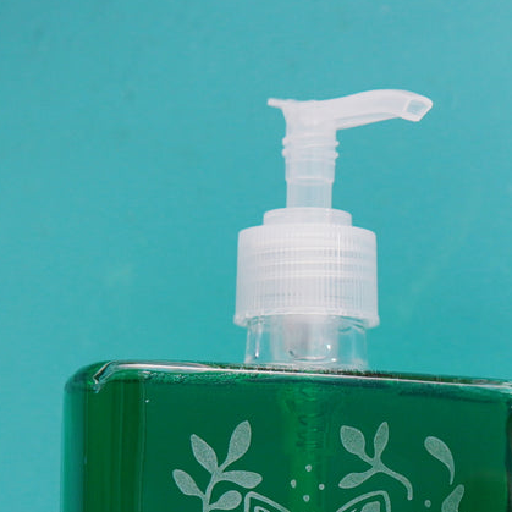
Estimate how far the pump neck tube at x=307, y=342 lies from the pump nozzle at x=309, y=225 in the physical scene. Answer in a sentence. The Euclidean distance from the pump nozzle at x=309, y=225 to the pump neck tube at x=307, y=342 measures 27 millimetres.
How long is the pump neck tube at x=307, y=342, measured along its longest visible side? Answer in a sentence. The physical length of the pump neck tube at x=307, y=342 comes to roughly 27 millimetres.
